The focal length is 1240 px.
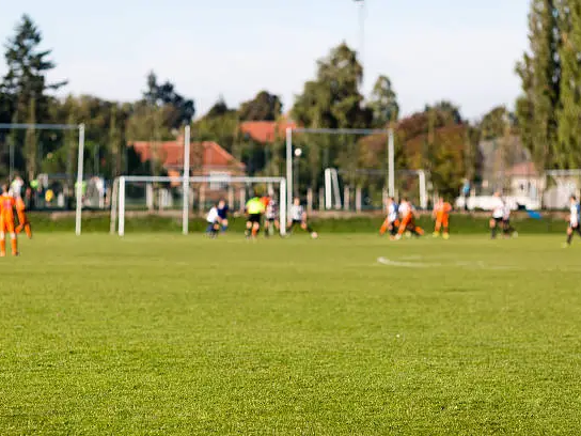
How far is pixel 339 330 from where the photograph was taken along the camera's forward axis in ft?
40.5

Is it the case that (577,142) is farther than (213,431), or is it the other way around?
(577,142)

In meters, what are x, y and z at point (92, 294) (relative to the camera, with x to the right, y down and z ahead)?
(-2.72, 1.05, 16.96)

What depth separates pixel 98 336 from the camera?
37.9ft

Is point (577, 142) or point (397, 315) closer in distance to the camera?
point (397, 315)

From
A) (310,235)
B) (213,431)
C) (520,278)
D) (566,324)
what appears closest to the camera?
(213,431)

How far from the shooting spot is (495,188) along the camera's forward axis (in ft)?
219

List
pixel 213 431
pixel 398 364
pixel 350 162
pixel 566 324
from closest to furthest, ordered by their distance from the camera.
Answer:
1. pixel 213 431
2. pixel 398 364
3. pixel 566 324
4. pixel 350 162

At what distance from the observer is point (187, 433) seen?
683cm

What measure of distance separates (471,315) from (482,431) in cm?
734

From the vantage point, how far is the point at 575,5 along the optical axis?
6675cm

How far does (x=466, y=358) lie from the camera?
1021 centimetres

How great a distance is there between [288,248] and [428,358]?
26.8 m

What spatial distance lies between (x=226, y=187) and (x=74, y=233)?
31.7ft

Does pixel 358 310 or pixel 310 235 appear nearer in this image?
pixel 358 310

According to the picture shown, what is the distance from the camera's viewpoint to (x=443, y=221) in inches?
2051

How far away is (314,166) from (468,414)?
176ft

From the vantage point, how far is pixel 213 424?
7075 mm

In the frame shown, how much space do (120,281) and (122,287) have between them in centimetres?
160

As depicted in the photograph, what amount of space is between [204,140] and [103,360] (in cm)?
5938

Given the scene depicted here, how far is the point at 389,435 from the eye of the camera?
683cm

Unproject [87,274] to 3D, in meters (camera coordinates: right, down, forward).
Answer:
(-3.64, 1.00, 22.11)

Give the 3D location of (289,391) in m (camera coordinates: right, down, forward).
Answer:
(0.00, 1.16, 8.29)
